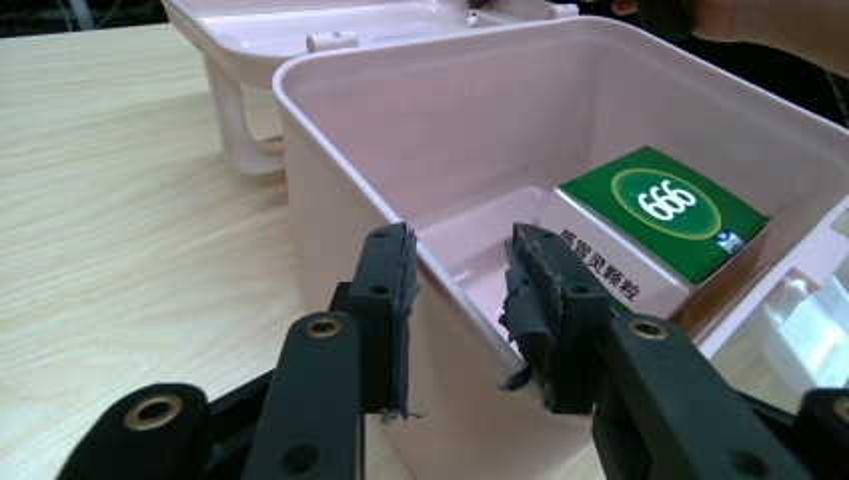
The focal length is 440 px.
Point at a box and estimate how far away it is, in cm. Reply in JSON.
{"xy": [653, 225], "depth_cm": 20.2}
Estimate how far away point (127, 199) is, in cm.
27.0
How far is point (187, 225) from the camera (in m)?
0.263
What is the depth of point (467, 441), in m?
0.114
